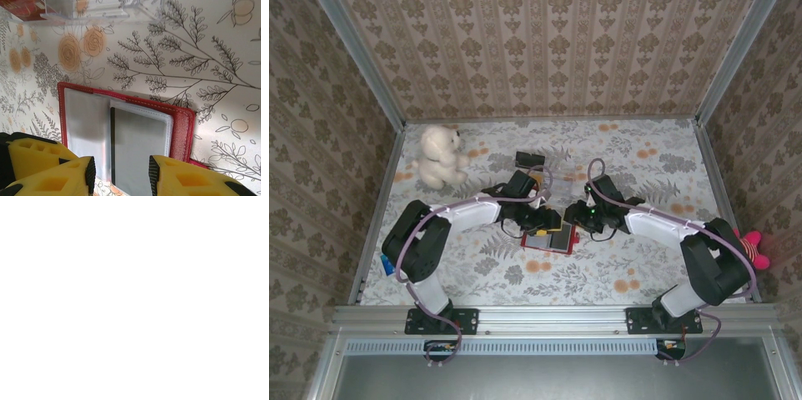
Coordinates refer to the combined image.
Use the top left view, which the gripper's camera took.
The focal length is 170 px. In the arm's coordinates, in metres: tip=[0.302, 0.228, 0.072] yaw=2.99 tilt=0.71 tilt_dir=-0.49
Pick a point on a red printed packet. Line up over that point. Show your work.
Red printed packet: at (14, 4)
Where the gripper would land: (164, 131)
Offset right in the image ≈ -0.159 m
Offset up in the image ≈ 0.113 m
Image right, in the arm's axes = (cos(yaw), sin(yaw)) = (cos(2.99), sin(2.99)) = (-0.989, 0.151)
Image up, in the arm's axes = (-sin(yaw), cos(yaw)) = (-0.151, -0.989)
Move = offset right * image right + offset up * image up = -0.159 * (-0.989, 0.151) + 0.113 * (-0.151, -0.989) = (0.140, -0.136) m
New position = tip + move = (0.302, 0.228) + (0.140, -0.136) = (0.442, 0.092) m
Distance to move = sqrt(0.140^2 + (-0.136)^2) = 0.195 m
Lined up to begin with (within 0.02 m)? 0.195 >= 0.02, so no
